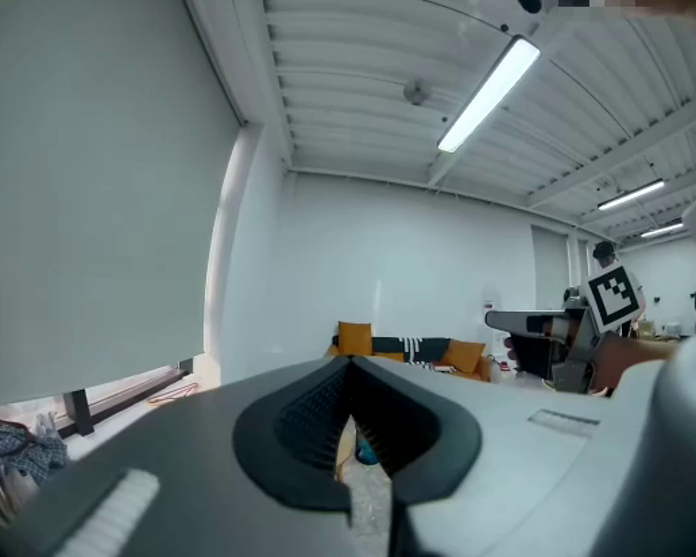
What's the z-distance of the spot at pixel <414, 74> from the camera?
1148 mm
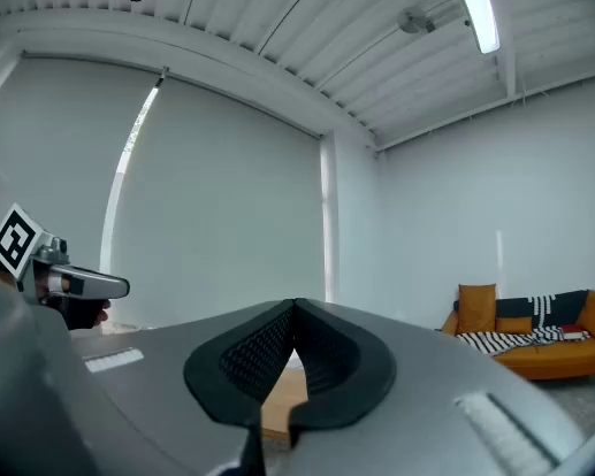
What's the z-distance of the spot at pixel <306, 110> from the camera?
1541 mm
